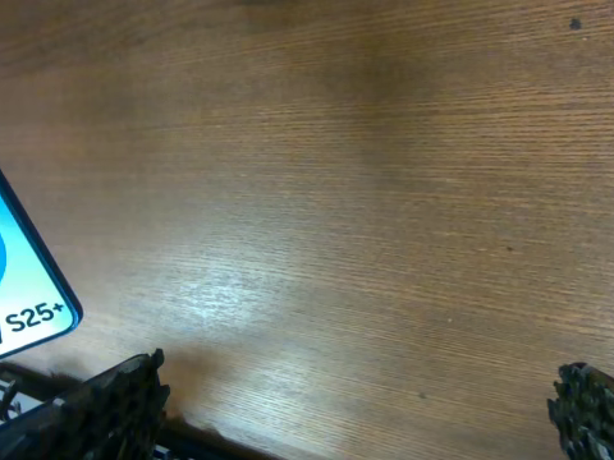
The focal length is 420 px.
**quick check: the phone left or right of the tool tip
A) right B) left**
B

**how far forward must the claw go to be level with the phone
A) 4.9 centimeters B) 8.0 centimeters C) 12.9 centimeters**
B

